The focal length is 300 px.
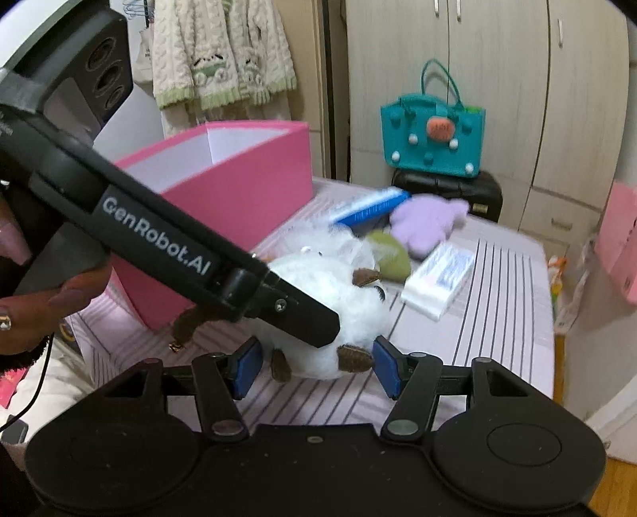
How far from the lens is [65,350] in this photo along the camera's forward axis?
526mm

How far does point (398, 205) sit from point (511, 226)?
88.9 cm

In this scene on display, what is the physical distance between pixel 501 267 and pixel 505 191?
0.806m

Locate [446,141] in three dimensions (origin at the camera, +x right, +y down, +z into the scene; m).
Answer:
(0.368, -0.370, 0.703)

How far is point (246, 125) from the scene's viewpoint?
0.379 m

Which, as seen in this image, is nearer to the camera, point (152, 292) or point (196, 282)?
point (196, 282)

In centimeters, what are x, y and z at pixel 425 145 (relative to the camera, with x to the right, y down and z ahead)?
(31.6, -36.9, 74.1)

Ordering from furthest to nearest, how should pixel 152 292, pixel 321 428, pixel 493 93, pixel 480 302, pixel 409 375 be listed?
pixel 493 93
pixel 480 302
pixel 152 292
pixel 409 375
pixel 321 428

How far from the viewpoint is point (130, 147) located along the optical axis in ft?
3.780

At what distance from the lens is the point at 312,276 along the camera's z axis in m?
0.137

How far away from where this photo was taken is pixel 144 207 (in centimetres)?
6.6

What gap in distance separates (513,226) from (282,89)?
1003mm

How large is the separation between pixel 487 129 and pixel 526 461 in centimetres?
103.2

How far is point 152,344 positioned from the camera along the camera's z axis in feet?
0.717

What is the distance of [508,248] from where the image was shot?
29.9 cm

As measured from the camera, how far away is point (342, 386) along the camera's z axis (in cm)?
18.9

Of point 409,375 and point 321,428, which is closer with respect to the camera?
point 321,428

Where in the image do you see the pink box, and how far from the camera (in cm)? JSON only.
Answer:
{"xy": [239, 199], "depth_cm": 27.3}
